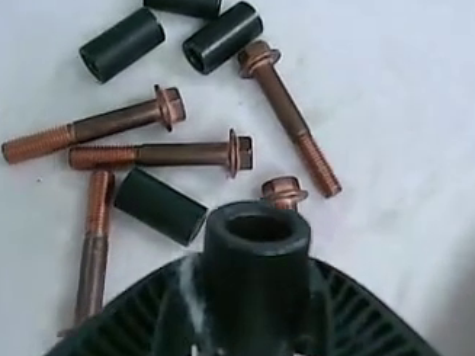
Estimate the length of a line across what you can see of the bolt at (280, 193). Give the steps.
True size ≈ 1.9 cm
Opposite edges: (262, 193), (307, 193)
Size in pixels = 307 - 262 = 45 px
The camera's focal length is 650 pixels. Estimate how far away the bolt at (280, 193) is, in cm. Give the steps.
Distance from the camera = focal length · true size / size in pixels = 650 · 1.9 / 45 = 27.4 cm
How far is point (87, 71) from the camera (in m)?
0.291
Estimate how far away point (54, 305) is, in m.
0.256
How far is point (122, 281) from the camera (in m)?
0.262
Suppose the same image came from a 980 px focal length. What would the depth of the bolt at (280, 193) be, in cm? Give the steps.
Distance from the camera = focal length · true size / size in pixels = 980 · 1.9 / 45 = 41.4 cm
